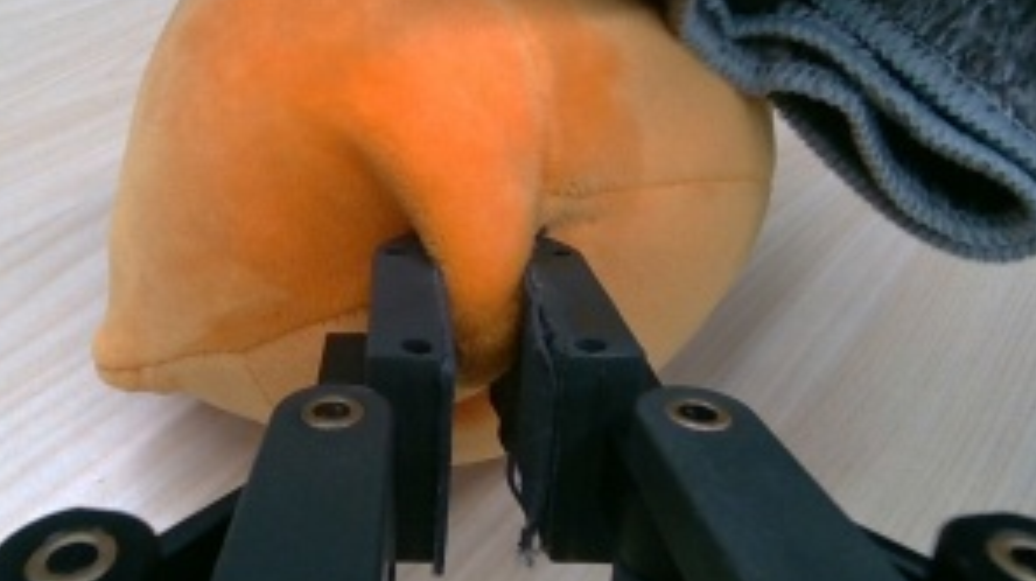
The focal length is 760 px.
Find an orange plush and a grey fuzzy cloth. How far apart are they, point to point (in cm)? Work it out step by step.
Orange plush: pixel (418, 75), depth ≈ 8.9 cm
Grey fuzzy cloth: pixel (922, 68), depth ≈ 11.0 cm
Gap across the image ≈ 7.4 cm
Depth gap = 11.0 - 8.9 = 2.1 cm
Total distance = √(gap across the image² + depth gap²) = √(7.4² + 2.1²) = 7.7 cm
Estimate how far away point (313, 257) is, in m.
0.10
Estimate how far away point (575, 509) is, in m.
0.08
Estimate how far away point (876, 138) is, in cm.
11.8
